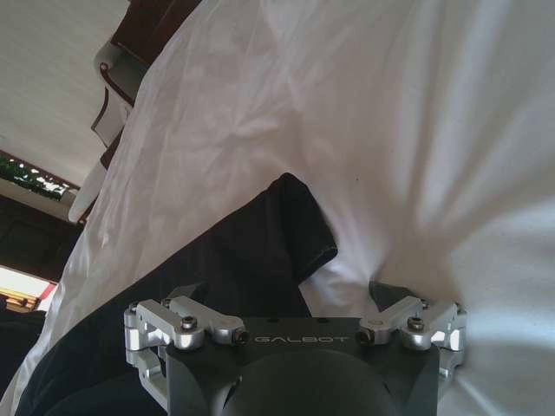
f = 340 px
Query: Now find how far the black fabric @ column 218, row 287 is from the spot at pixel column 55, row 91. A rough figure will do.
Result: Somewhere around 410 cm.
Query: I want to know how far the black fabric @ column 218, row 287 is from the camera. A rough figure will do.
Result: It's about 26 cm away.
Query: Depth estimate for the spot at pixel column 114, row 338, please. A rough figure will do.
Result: I'd say 34 cm.
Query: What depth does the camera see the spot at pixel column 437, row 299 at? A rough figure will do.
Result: Approximately 15 cm.
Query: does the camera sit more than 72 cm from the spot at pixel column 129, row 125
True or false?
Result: True
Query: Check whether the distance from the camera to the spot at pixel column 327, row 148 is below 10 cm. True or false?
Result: False
